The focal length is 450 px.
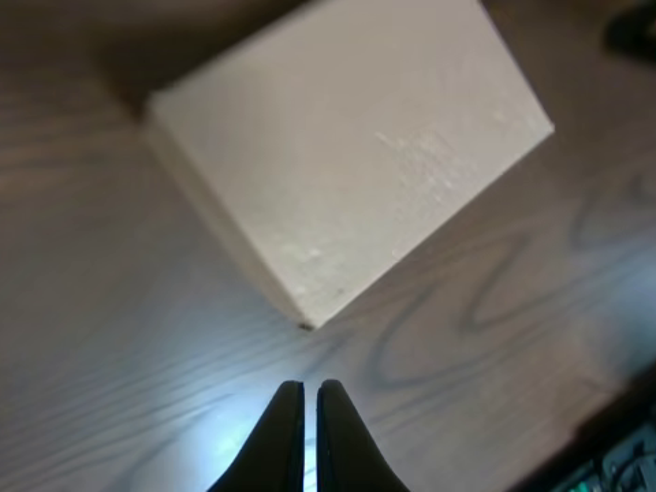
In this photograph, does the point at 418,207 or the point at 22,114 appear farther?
the point at 22,114

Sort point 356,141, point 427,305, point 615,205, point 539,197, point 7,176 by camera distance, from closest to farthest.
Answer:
1. point 356,141
2. point 7,176
3. point 427,305
4. point 539,197
5. point 615,205

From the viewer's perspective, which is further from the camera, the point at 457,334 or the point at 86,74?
the point at 457,334

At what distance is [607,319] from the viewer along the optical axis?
0.442 metres

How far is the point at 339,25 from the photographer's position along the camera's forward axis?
23.7 cm

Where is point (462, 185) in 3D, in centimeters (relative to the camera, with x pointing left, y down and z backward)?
(-7.7, -3.5, -25.8)

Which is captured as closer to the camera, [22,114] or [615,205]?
[22,114]

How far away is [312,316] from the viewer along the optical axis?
223mm

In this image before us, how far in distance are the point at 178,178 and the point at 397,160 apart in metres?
0.151

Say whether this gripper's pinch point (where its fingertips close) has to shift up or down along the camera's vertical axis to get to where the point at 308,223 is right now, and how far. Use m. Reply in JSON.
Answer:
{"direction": "up", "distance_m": 0.045}

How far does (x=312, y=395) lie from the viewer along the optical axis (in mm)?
335

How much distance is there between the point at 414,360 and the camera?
36.6 centimetres

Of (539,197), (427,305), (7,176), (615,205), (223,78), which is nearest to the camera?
(223,78)

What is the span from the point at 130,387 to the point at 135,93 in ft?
0.648

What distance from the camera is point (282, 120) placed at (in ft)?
0.729

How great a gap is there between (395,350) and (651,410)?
10.72 inches

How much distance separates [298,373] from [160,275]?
0.123 metres

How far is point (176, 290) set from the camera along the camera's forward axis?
301 millimetres

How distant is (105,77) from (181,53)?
0.053 m

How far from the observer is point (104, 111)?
0.940 feet

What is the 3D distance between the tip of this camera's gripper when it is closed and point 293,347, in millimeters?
239

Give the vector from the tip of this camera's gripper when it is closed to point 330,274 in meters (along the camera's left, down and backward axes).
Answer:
(-0.006, -0.020, -0.132)

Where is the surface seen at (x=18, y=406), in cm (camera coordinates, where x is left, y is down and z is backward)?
(19.3, 10.0, -26.6)

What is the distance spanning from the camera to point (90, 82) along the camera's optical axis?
0.284m

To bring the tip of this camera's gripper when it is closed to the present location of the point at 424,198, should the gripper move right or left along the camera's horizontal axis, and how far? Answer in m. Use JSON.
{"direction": "right", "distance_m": 0.058}

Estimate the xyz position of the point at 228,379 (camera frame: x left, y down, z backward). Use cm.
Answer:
(7.1, 9.5, -31.2)

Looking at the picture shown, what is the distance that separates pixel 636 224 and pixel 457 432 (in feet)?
0.921
